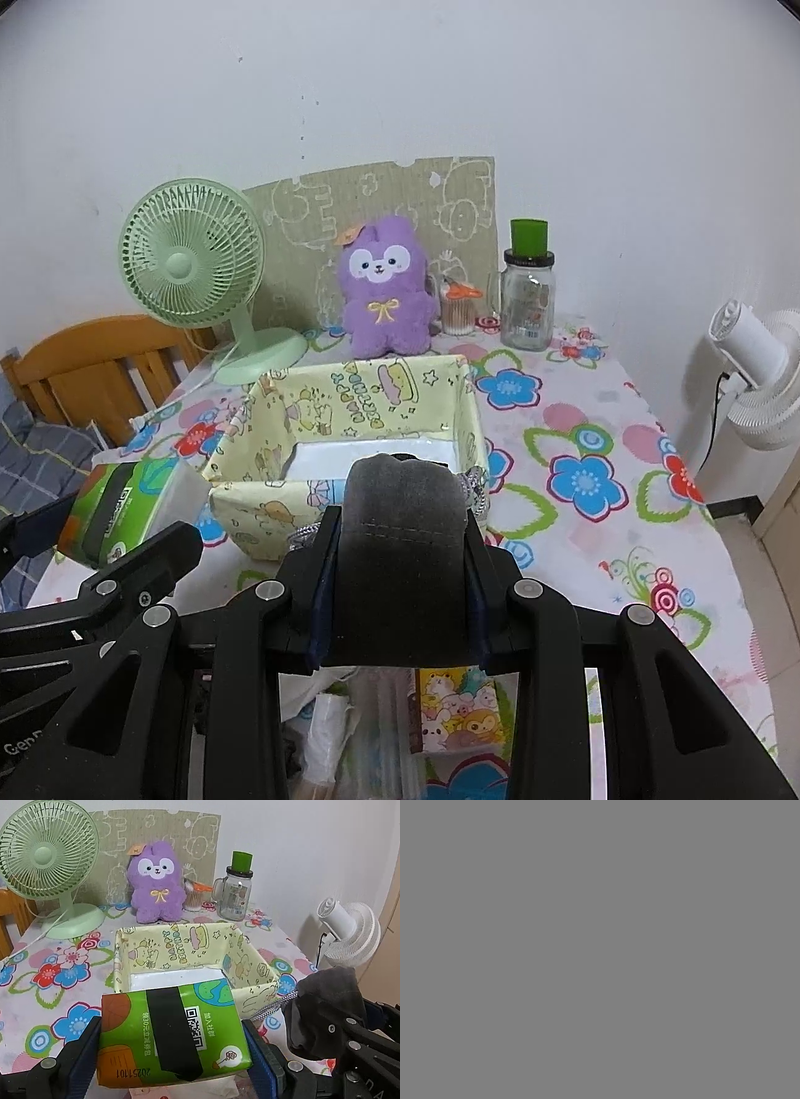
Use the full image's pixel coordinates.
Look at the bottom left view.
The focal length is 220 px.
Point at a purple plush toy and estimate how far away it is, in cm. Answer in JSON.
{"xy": [156, 884], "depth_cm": 50.5}
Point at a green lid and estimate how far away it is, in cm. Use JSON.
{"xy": [242, 861], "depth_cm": 48.6}
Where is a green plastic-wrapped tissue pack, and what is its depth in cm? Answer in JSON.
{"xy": [173, 1034], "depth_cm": 9.8}
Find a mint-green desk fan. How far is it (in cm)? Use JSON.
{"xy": [46, 856], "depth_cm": 31.6}
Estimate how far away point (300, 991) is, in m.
0.140
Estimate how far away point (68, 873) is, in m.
0.365
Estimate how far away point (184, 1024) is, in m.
0.101
